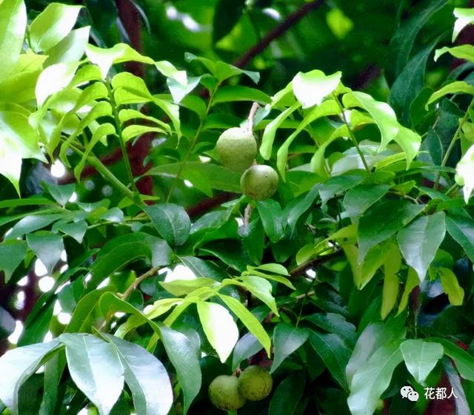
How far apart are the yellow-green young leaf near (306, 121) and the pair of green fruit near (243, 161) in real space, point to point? 56 millimetres.
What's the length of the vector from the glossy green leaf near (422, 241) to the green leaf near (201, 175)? 218 millimetres.
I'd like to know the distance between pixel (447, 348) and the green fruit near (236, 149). 183 millimetres.
